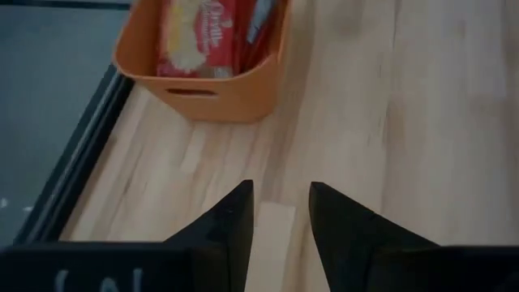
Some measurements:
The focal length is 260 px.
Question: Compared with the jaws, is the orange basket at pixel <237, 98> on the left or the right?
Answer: left

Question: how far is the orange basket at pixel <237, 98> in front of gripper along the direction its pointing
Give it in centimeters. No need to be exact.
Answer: 19

